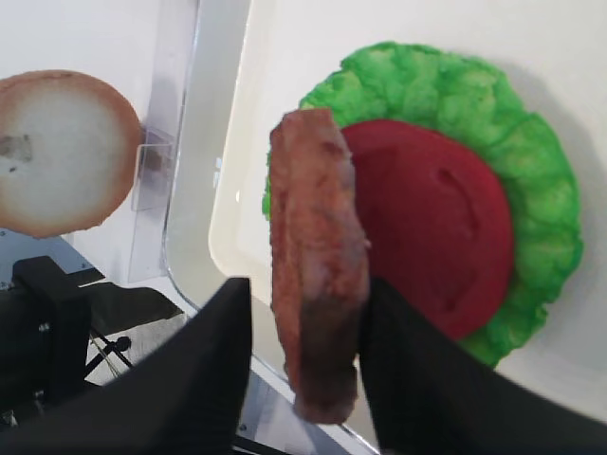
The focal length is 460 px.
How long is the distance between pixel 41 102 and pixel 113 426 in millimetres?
225

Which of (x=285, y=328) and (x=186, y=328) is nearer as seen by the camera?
(x=186, y=328)

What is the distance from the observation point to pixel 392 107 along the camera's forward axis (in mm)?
168

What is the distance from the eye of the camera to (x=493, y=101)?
145 millimetres

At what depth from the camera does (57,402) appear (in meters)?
0.421

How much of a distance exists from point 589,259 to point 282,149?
0.356ft

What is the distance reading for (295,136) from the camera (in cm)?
12.2

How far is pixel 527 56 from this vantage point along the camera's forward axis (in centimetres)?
15.7

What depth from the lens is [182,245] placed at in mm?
263

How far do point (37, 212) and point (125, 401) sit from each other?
224 millimetres

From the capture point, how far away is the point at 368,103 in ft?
0.570

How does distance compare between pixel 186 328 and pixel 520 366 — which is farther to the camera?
pixel 520 366

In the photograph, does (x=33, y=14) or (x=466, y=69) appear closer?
(x=466, y=69)

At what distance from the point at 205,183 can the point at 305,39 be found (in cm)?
9.6

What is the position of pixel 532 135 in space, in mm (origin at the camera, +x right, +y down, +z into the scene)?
(67, -23, 139)

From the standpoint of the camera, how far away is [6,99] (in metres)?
0.225

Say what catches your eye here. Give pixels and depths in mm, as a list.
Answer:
- patty (317, 275): 104 mm

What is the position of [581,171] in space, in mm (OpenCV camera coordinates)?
(89, -13, 151)
